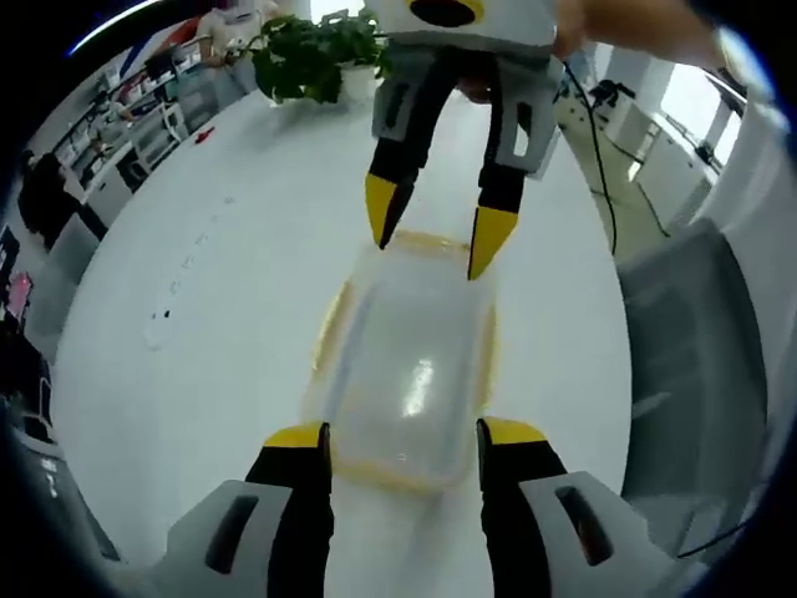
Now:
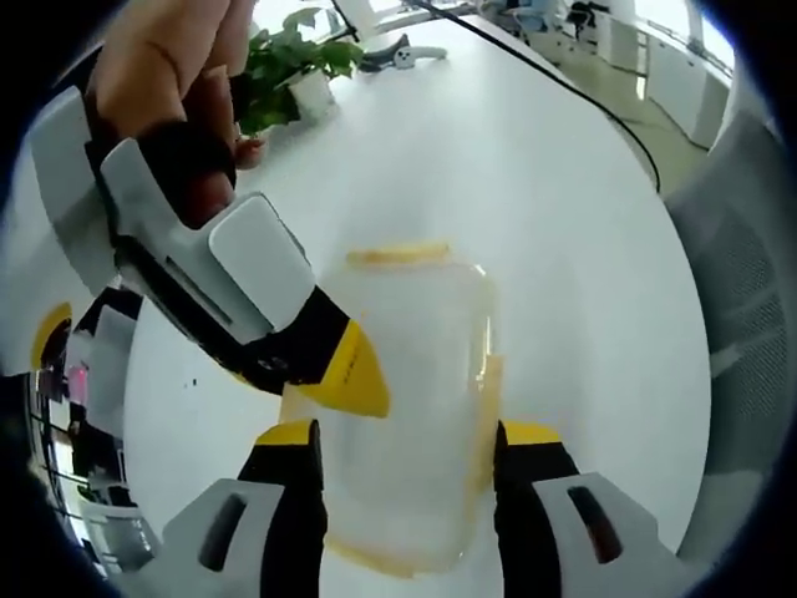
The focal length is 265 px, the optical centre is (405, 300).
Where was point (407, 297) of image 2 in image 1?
[422, 277]
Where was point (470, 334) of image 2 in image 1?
[469, 315]
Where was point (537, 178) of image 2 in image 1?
[533, 219]
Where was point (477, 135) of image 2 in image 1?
hidden
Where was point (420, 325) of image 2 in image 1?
[430, 300]
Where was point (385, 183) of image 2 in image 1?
hidden
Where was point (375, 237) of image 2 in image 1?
hidden
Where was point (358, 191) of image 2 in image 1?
hidden
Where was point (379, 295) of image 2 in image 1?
[397, 270]
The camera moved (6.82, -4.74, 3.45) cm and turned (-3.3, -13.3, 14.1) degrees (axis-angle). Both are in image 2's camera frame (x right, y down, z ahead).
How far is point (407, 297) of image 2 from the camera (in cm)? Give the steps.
In image 1: (422, 277)
Lens distortion: small
Without the rotation = (422, 277) rotated by (3.3, 13.3, -14.1) degrees = (477, 249)
Parallax in x = 477 - 407 = 70 px
Pixels from centre = 477 - 405 = 72 px
Depth = (focal length × move right - pixels from centre × move ahead) / parallax = (265 × 6.82 - 72 × 3.45) / 70 = (1807.3 - 248.4) / 70 = 1558.9 / 70 = 22.3 cm
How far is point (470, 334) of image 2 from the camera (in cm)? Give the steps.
In image 1: (469, 315)
Lens distortion: small
Without the rotation = (469, 315) rotated by (3.3, 13.3, -14.1) degrees = (539, 275)
Parallax in x = 539 - 470 = 69 px
Pixels from centre = 539 - 405 = 134 px
Depth = (focal length × move right - pixels from centre × move ahead) / parallax = (265 × 6.82 - 134 × 3.45) / 69 = (1807.3 - 462.3) / 69 = 1345 / 69 = 19.5 cm
